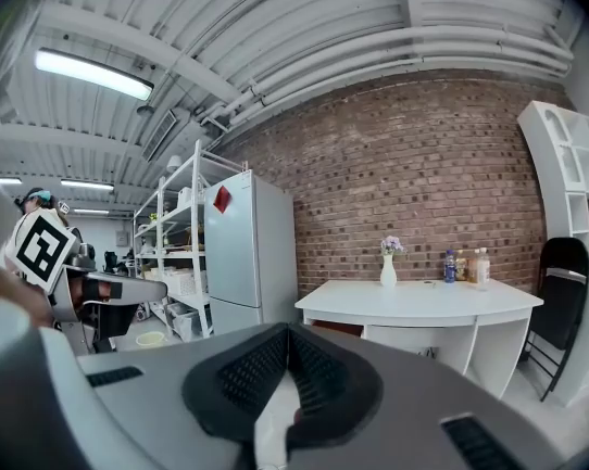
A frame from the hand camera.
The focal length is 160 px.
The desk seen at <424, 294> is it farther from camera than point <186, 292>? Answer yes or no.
no
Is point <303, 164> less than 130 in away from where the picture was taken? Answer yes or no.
yes
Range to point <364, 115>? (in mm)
From the lens, point <364, 115> is about 1189 mm away.
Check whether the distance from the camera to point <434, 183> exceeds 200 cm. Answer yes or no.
no
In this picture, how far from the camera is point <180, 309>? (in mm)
Looking through the camera, point <180, 309> is about 1390 mm away.
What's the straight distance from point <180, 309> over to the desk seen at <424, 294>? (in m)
Taking depth into account, point <180, 309> and the desk seen at <424, 294> are 2.042 m apart.
